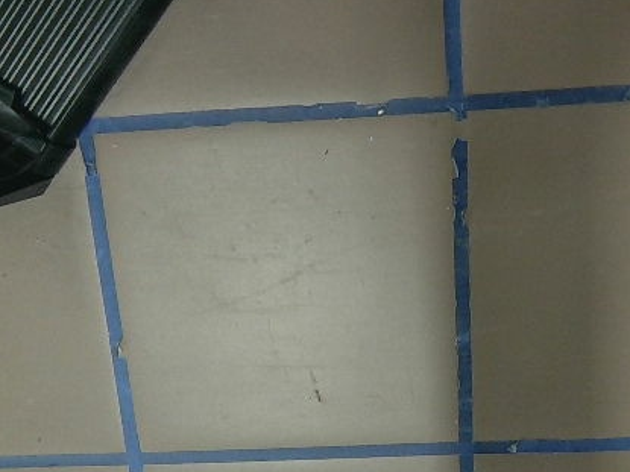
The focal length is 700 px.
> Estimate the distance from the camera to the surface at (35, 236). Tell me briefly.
Estimated at 489 mm.
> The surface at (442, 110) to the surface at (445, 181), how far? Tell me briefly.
45 mm
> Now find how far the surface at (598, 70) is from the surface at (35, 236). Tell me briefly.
381 mm or so.
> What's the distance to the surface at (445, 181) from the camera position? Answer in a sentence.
It's 454 mm away.
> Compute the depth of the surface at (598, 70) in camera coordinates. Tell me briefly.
Roughly 431 mm from the viewpoint.
